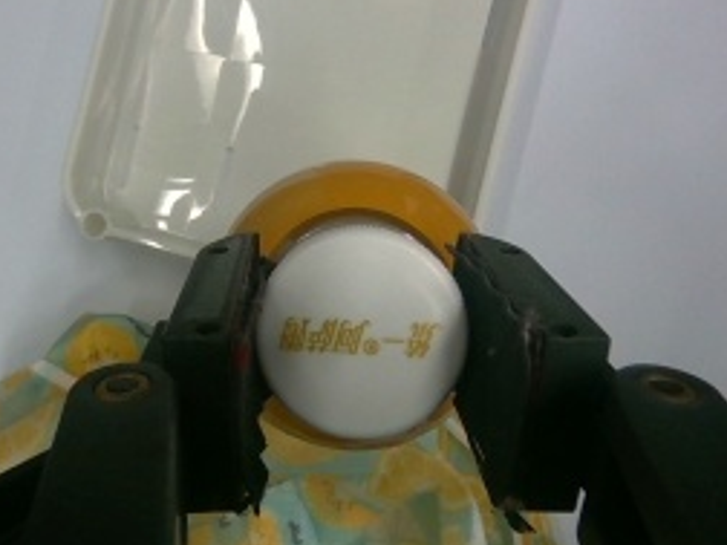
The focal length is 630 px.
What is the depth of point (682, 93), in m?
0.314
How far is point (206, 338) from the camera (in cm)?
7.7
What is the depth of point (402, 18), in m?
0.328
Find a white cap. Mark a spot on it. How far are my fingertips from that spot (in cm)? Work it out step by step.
Where the fingertips would meet: pixel (353, 307), depth ≈ 11.4 cm
White cap: pixel (362, 324), depth ≈ 9.2 cm
Ahead = object depth - fingertip depth = 9.2 - 11.4 = -2.2 cm
Right of the fingertips ≈ 0.0 cm
Down from the fingertips ≈ 0.1 cm
Straight-line distance = sqrt(ahead^2 + right^2 + down^2) = sqrt((-2.2)^2 + 0.0^2 + 0.1^2) = 2.2 cm
